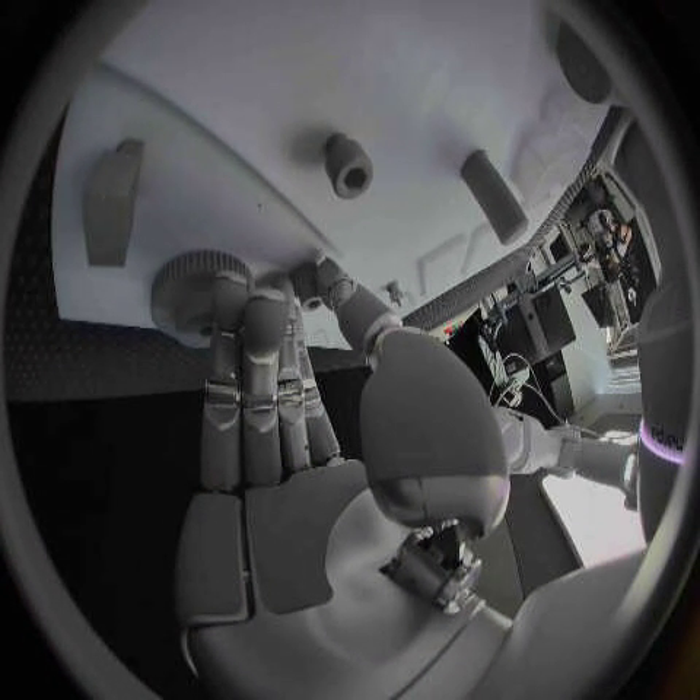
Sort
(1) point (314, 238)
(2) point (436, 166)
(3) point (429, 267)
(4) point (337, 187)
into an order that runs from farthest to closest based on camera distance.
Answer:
(3) point (429, 267), (1) point (314, 238), (2) point (436, 166), (4) point (337, 187)

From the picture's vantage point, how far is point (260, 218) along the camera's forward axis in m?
0.077

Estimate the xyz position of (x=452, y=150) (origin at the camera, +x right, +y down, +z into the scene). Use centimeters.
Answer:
(4.8, -7.1, 6.3)

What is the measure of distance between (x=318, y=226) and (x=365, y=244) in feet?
0.111

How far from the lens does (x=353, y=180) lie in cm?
5.2

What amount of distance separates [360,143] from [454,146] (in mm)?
45

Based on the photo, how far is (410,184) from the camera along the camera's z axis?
7.6cm

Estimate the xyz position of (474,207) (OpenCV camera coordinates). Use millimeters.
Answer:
(100, -88, 117)

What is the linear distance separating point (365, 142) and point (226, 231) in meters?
0.066

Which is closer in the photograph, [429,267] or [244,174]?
[244,174]

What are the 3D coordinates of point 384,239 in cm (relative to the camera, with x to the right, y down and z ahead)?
(2.3, -5.2, 10.8)

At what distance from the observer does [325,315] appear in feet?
0.668

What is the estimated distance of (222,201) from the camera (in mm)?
62

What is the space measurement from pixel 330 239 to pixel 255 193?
0.039 metres

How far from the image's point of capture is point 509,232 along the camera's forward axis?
6.2 cm

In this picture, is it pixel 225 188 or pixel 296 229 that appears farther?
pixel 296 229

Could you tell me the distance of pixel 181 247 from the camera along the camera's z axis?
0.066 m

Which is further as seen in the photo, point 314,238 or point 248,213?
point 314,238

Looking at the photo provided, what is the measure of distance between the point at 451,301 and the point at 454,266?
0.759ft

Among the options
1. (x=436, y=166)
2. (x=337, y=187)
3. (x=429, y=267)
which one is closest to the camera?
(x=337, y=187)

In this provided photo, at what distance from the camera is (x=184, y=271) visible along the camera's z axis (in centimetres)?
7.1

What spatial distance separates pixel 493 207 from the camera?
65mm

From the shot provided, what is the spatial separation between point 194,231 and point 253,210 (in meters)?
0.027
